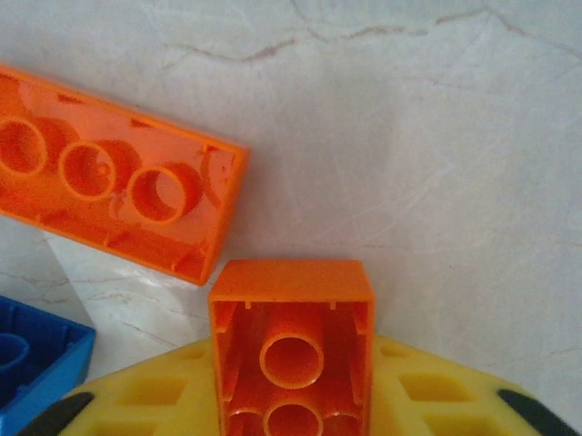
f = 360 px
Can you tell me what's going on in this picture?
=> A yellow gripper holds an orange toy brick above a pale, marble-like surface, with another orange brick and a blue one lying nearby.
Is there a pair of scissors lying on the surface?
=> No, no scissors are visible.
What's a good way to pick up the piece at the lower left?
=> Grip it gently by opposite side walls.
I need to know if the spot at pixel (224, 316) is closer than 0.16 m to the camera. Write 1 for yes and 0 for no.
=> 1
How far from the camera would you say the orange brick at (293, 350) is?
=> 0.081 m
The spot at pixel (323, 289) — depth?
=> 0.072 m
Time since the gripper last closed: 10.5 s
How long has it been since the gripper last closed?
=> It has been 10.5 seconds since the gripper last closed.
